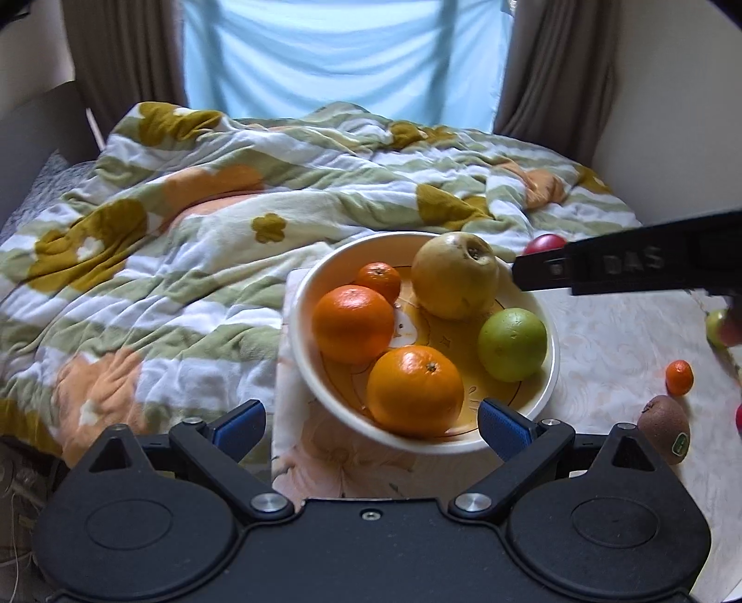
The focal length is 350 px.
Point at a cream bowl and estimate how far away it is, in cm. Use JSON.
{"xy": [302, 297], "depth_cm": 24.3}
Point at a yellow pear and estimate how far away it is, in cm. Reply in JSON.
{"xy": [455, 276], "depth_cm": 23.8}
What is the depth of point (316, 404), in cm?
22.6
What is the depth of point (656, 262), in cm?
8.0
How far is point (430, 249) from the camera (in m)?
0.250
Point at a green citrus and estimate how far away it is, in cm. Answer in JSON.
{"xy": [513, 344], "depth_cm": 21.0}
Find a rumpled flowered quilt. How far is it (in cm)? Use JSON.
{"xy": [186, 241], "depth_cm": 57.8}
